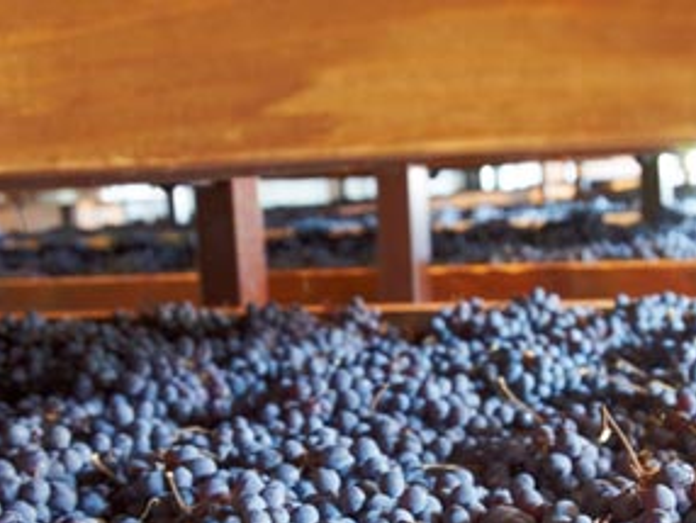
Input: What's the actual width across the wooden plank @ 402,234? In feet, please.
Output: 0.2
